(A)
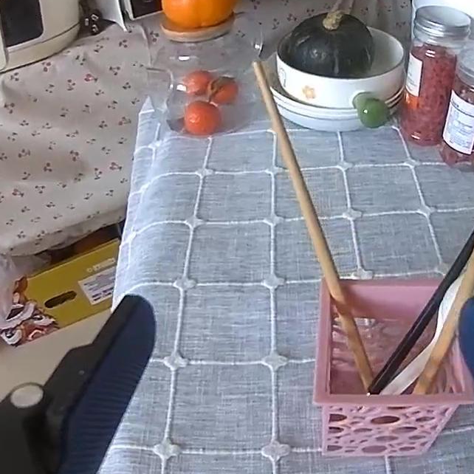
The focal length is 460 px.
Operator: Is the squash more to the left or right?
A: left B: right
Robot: B
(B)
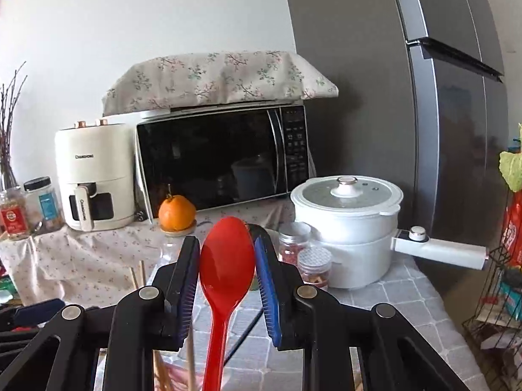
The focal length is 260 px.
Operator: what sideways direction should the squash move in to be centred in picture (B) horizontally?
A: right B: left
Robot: A
